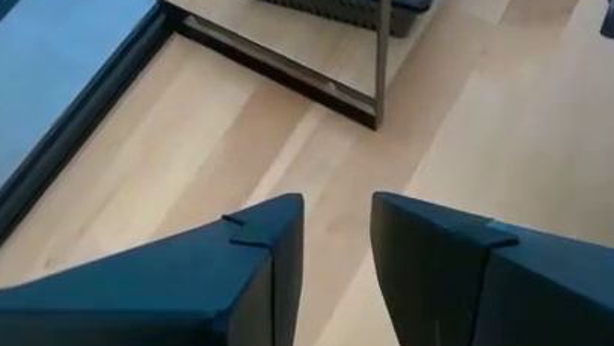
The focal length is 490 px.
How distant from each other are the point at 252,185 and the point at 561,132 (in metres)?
0.225

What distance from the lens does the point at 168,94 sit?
1.289 ft

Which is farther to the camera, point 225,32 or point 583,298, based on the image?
point 225,32

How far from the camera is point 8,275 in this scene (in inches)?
14.01

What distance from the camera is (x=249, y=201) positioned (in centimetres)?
35.7

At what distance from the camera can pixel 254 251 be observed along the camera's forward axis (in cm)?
6.3

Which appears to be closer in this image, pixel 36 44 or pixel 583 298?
pixel 583 298

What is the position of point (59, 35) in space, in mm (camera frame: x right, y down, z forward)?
(-741, -410, 1400)

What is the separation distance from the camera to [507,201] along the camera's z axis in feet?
1.110

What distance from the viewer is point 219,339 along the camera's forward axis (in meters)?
0.038

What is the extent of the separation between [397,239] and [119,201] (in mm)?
318

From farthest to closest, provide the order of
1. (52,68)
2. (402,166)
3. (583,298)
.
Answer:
1. (52,68)
2. (402,166)
3. (583,298)

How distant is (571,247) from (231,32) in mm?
331

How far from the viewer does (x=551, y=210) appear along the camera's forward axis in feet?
1.094

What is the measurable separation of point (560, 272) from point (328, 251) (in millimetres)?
289

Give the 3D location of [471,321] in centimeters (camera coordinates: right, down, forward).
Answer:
(2.2, 2.0, 6.9)

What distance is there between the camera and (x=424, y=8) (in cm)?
29.0
